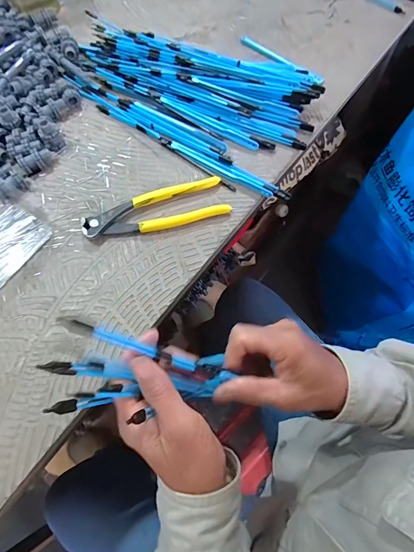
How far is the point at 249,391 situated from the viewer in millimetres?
271

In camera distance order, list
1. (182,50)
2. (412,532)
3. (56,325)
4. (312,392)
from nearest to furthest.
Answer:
(412,532) < (312,392) < (56,325) < (182,50)

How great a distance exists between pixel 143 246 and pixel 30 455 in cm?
22.6

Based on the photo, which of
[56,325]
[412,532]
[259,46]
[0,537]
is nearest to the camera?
[412,532]

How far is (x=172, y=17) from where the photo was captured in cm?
53.1

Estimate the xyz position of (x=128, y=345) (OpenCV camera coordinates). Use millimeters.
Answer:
(-54, 48, 237)

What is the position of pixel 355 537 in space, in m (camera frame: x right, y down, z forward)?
(0.103, 0.181, 0.238)

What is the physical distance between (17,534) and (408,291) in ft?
3.838

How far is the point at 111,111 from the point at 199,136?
130 millimetres

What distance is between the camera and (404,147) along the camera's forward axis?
66.1 centimetres

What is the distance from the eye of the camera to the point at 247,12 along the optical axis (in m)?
0.539

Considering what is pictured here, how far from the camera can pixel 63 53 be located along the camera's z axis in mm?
481

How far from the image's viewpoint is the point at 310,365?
0.877 feet

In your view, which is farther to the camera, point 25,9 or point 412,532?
point 25,9

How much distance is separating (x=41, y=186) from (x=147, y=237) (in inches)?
5.96

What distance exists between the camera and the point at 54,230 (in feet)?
1.297

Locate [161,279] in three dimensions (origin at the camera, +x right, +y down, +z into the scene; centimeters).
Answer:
(-4.9, 0.3, 37.3)

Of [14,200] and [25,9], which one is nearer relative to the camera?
[14,200]

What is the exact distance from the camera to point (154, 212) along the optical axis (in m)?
0.408

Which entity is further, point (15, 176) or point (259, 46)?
point (259, 46)

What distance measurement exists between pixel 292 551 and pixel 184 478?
5.03 inches

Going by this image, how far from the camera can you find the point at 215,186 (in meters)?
0.418

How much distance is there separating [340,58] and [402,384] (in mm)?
453
